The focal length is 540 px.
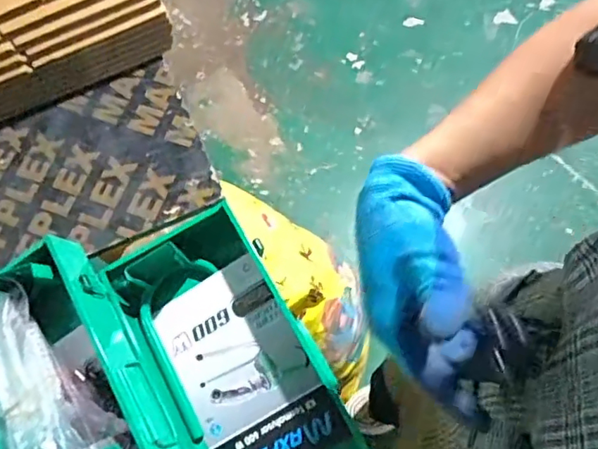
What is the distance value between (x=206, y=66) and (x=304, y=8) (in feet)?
1.078

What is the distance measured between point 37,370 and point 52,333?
49 millimetres

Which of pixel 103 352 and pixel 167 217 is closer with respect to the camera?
pixel 103 352

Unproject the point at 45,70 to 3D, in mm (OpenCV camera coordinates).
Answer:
(-282, -171, 599)

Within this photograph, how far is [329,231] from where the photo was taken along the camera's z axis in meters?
1.429

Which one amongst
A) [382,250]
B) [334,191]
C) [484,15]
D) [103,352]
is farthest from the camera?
[484,15]

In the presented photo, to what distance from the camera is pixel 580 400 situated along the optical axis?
240 millimetres

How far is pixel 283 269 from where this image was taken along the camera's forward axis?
828 mm

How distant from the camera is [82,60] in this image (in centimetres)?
61.1

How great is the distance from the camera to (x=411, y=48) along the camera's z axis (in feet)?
5.061

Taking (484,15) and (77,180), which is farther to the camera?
(484,15)

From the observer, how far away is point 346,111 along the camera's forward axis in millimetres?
1527

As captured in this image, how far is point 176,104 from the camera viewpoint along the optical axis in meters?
0.630

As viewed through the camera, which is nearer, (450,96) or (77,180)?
(77,180)

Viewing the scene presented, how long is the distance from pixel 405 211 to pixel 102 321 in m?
0.318

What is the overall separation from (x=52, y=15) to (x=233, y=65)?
99.6 centimetres

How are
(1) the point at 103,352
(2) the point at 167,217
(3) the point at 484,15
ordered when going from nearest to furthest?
(1) the point at 103,352, (2) the point at 167,217, (3) the point at 484,15

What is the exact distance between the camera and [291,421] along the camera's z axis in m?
0.523

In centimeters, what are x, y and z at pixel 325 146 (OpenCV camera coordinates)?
(7.0, -20.4, 145.1)

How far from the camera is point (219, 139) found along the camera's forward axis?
4.809 ft

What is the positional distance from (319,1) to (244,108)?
1.299 feet

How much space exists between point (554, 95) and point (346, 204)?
108.5 cm

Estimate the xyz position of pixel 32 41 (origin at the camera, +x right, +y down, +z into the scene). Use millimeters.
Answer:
(-288, -197, 584)
